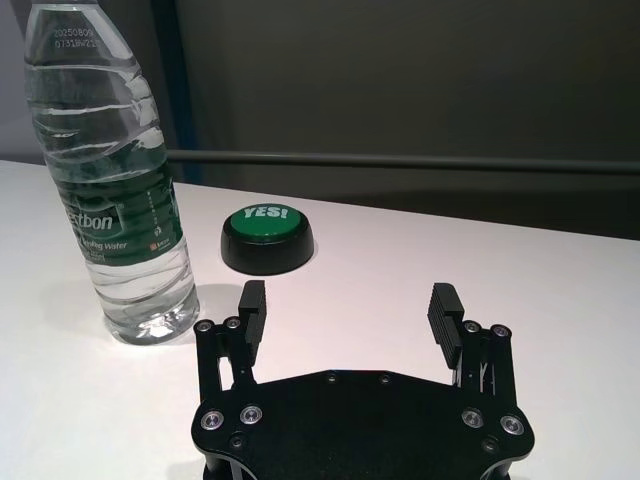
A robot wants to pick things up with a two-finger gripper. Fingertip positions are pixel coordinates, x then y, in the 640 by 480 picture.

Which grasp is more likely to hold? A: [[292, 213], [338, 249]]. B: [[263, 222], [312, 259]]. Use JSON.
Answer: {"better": "B", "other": "slips"}

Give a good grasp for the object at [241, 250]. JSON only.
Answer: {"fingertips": [[218, 253], [315, 239]]}

